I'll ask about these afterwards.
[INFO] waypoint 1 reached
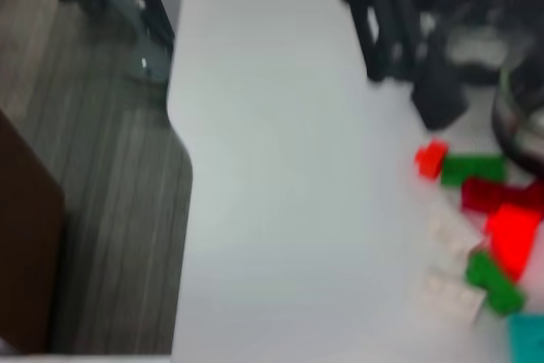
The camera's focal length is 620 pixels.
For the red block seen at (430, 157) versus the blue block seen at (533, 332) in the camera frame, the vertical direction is up.
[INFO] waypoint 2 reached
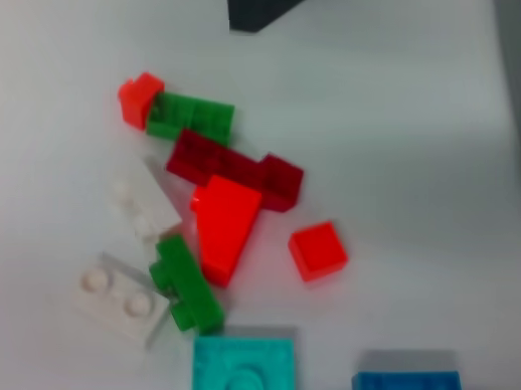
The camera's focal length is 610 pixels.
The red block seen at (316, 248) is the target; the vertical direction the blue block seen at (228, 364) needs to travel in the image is up.
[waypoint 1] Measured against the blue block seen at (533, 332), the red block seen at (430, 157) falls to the left in the image.
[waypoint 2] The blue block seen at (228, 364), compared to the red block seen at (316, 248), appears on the left side in the image.
